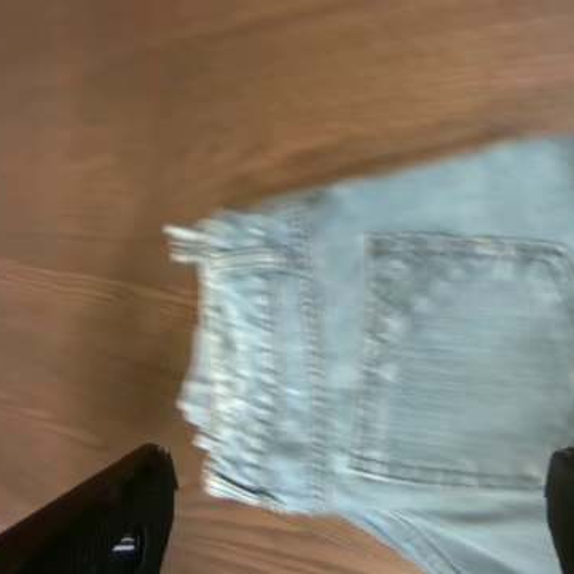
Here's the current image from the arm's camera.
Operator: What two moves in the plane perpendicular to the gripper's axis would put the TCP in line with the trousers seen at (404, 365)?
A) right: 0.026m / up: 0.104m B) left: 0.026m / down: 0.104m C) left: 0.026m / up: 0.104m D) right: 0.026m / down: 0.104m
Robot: D)
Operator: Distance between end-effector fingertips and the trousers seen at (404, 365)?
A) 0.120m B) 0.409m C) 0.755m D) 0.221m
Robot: D)
